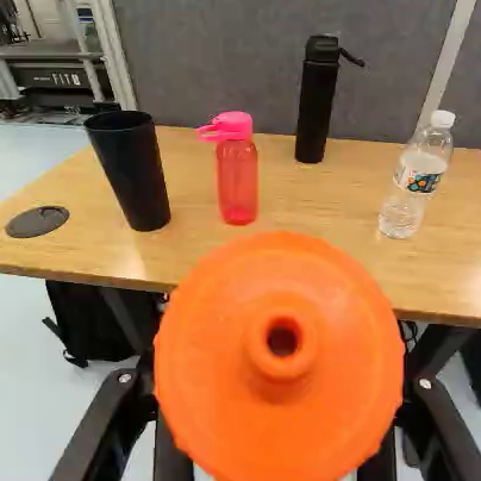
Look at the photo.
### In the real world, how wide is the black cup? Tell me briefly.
The black cup is roughly 7.7 cm across.

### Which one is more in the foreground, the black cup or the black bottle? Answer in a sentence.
Checking the black cup against the black bottle, the one with less depth is the black cup.

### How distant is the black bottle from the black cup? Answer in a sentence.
The actual distance between the black cup and the black bottle is close to 40.5 cm.

